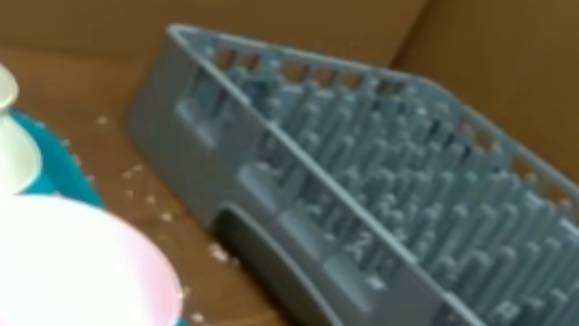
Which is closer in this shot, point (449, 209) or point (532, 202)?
point (449, 209)

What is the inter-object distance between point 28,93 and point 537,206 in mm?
561

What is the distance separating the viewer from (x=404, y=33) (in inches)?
43.89

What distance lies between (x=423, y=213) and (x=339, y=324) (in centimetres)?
19.8

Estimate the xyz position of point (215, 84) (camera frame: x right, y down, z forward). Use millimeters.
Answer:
(-61, -66, 584)

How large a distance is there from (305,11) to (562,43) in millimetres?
398

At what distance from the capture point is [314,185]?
0.515m

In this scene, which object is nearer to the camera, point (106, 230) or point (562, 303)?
point (106, 230)

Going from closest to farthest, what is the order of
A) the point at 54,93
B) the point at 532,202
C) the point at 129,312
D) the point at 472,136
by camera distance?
1. the point at 129,312
2. the point at 54,93
3. the point at 532,202
4. the point at 472,136

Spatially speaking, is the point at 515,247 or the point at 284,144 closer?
the point at 284,144

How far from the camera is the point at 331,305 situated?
49.3 cm

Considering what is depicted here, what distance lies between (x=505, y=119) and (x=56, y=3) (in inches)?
26.84

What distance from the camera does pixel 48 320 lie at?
0.374m

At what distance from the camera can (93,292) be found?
0.392 m

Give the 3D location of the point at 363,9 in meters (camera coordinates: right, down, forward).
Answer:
(0.110, -0.226, 1.007)

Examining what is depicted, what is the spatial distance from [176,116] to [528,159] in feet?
1.644

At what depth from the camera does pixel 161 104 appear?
617mm

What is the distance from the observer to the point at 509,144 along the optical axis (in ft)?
3.005

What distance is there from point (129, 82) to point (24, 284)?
0.391m

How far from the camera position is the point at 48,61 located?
2.264ft

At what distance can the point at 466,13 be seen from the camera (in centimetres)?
110.0

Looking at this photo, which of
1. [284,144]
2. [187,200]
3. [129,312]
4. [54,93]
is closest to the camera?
[129,312]

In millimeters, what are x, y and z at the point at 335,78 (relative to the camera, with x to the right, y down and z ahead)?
(57, -104, 846)
